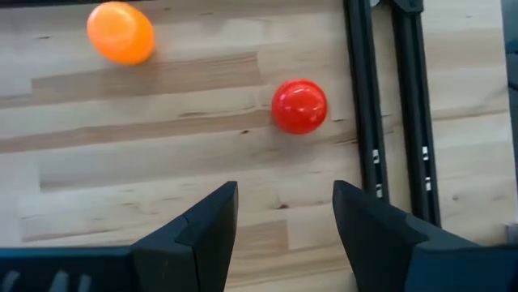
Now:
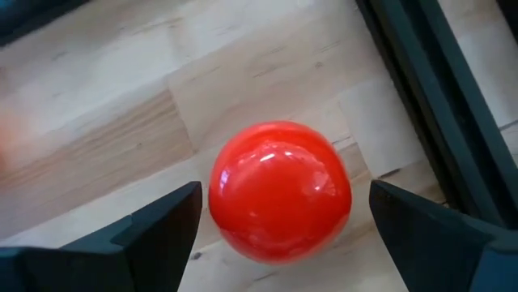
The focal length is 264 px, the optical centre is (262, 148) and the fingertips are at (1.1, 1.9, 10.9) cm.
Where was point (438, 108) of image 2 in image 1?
[364, 96]
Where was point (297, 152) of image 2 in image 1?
[314, 91]
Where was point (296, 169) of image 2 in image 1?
[311, 98]
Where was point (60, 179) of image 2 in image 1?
[187, 74]
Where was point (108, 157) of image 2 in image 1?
[216, 72]
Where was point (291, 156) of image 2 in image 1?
[311, 93]
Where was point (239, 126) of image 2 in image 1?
[284, 79]
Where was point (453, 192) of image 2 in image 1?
[359, 135]
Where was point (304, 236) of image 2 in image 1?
[306, 122]
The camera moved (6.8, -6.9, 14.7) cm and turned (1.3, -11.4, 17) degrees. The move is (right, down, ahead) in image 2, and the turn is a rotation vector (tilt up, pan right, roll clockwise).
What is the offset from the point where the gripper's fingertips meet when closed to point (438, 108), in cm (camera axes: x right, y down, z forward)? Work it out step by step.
Same point in image 1: (364, 96)
Lens distortion: small
Corrected for the turn = (364, 96) rotated by (-1.3, 11.4, -17) degrees = (407, 59)
Shift in y = 59 − 108 = -49 px
Pixels from centre = 59 − 148 = -89 px
Depth = (focal length × move down − pixels from centre × move ahead) ÷ shift = (264 × (-6.9) − (-89) × 14.7) ÷ (-49) = (-1821.6 − (-1308.3)) ÷ (-49) = -513.3 ÷ (-49) = 10.5 cm
Right of the camera = (x − centre x) × depth ÷ focal length = (438 − 262) × 10.5 ÷ 264 = 7.0 cm
Down from the camera = (y − centre y) × depth ÷ focal length = (108 − 148) × 10.5 ÷ 264 = -1.6 cm
From the fingertips = (right, down, depth) − fingertips = (7.0, -1.6, 10.5) − (1.1, 1.9, 10.9) = (5.9, -3.5, -0.4) cm
Between the fingers? no
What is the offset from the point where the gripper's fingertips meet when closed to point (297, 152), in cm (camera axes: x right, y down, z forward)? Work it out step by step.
Same point in image 1: (314, 91)
Lens distortion: small
Corrected for the turn = (314, 91) rotated by (-1.3, 11.4, -17) degrees = (351, 73)
Shift in y = 73 − 152 = -79 px
Pixels from centre = 73 − 148 = -75 px
Depth = (focal length × move down − pixels from centre × move ahead) ÷ shift = (264 × (-6.9) − (-75) × 14.7) ÷ (-79) = (-1821.6 − (-1102.5)) ÷ (-79) = -719.1 ÷ (-79) = 9.1 cm
Right of the camera = (x − centre x) × depth ÷ focal length = (297 − 262) × 9.1 ÷ 264 = 1.2 cm
Down from the camera = (y − centre y) × depth ÷ focal length = (152 − 148) × 9.1 ÷ 264 = 0.1 cm
From the fingertips = (right, down, depth) − fingertips = (1.2, 0.1, 9.1) − (1.1, 1.9, 10.9) = (0.1, -1.8, -1.8) cm
Between the fingers? no
